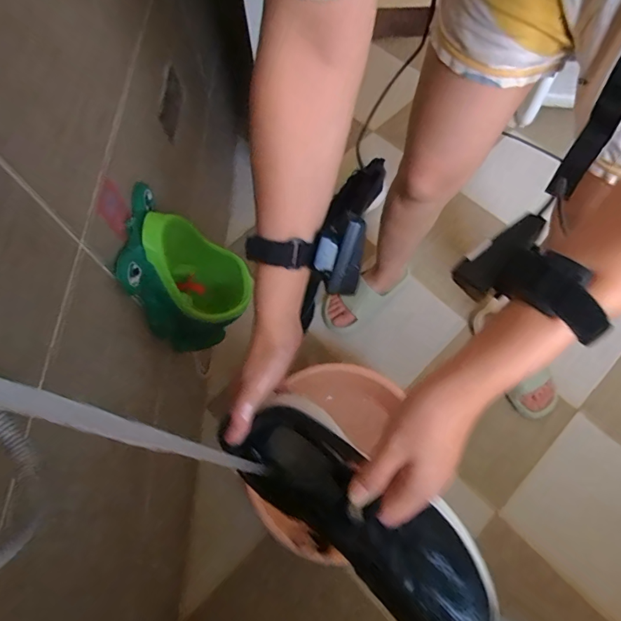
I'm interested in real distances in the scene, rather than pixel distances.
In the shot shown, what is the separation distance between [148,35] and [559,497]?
1.168 metres

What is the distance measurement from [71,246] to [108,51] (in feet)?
0.911

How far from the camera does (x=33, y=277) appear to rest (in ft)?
1.317

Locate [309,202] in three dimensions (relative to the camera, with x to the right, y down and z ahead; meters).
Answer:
(-0.001, -0.089, 0.341)

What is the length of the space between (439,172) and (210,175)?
0.613m

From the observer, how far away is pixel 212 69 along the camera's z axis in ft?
3.036

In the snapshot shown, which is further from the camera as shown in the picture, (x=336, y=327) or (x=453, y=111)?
(x=336, y=327)

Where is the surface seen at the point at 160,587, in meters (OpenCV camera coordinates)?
(-0.289, 0.531, 0.793)

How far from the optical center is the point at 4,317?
0.368 metres

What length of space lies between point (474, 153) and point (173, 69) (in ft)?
1.788

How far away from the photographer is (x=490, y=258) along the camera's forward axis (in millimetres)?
306

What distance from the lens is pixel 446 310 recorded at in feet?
3.282

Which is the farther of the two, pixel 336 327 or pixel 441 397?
pixel 336 327

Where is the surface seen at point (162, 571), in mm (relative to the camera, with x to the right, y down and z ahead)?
(-287, 508, 804)

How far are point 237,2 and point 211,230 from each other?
1.816 ft

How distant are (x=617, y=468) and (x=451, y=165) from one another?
30.51 inches

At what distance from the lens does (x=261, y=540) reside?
842 mm

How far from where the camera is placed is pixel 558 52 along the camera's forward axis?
465 millimetres

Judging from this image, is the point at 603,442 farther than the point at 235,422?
Yes

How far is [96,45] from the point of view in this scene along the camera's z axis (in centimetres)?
51.4

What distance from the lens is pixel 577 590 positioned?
0.800m

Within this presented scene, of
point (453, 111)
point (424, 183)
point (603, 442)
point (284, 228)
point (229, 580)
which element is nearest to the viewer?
point (284, 228)

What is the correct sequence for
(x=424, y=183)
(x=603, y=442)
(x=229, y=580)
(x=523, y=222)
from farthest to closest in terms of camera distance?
(x=603, y=442), (x=229, y=580), (x=424, y=183), (x=523, y=222)
